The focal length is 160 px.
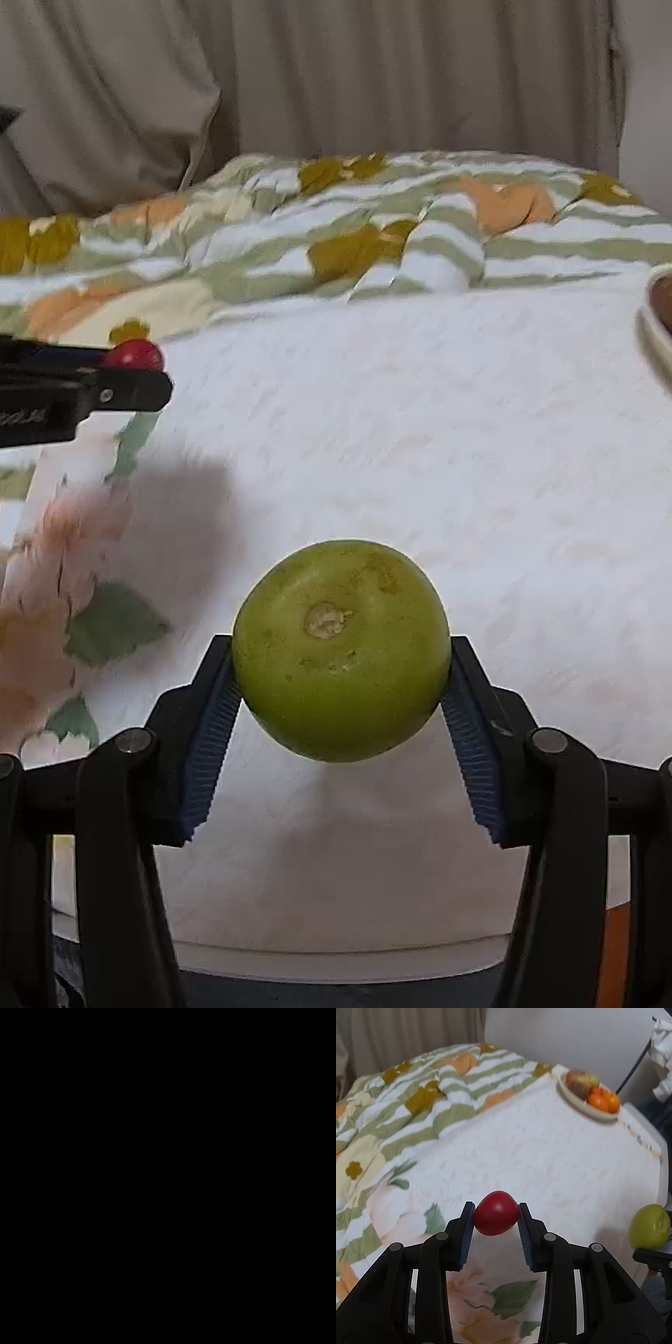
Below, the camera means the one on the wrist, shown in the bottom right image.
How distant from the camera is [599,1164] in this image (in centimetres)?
26.4

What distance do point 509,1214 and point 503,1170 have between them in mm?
135

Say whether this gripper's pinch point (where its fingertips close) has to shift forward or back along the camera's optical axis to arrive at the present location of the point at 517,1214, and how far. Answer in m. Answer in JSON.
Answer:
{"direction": "back", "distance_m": 0.020}

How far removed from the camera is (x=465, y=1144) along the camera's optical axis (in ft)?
0.82

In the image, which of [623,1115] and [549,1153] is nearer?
[549,1153]

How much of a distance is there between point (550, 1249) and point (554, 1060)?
1.14 meters

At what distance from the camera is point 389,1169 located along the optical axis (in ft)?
1.32

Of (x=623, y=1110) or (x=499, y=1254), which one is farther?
(x=623, y=1110)

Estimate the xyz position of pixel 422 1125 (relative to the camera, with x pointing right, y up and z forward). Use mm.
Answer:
(-283, 172, 484)

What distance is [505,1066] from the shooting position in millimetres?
721

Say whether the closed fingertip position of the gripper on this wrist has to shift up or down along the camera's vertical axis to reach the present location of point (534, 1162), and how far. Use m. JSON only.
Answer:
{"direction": "up", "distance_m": 0.048}

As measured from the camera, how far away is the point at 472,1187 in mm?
220

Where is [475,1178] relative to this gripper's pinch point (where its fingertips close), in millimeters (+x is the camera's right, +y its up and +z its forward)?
(-34, 24, 95)

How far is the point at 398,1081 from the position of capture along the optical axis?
598mm

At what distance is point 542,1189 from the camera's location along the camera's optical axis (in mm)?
231

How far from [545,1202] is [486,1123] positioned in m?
0.17

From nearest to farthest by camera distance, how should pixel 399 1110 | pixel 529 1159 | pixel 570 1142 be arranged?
1. pixel 529 1159
2. pixel 570 1142
3. pixel 399 1110

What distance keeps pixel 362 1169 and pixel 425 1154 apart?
0.37m

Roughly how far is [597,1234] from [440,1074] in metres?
0.79

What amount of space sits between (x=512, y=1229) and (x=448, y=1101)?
1.485 ft

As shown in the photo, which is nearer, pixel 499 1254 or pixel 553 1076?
pixel 499 1254

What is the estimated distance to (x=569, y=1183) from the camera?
0.786ft

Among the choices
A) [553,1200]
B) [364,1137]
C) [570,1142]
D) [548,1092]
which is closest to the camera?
[553,1200]

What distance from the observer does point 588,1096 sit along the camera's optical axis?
303 millimetres

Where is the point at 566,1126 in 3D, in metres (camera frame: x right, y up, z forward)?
(0.129, 0.099, 0.298)

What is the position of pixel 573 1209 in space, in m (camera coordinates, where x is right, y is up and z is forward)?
(0.104, -0.052, 0.221)

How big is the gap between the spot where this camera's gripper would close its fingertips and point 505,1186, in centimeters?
9.5
